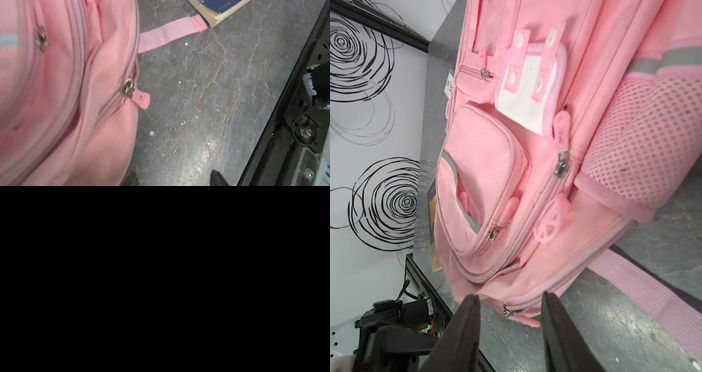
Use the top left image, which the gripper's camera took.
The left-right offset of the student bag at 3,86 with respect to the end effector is 104 millimetres left.
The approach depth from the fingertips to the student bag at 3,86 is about 30 millimetres.
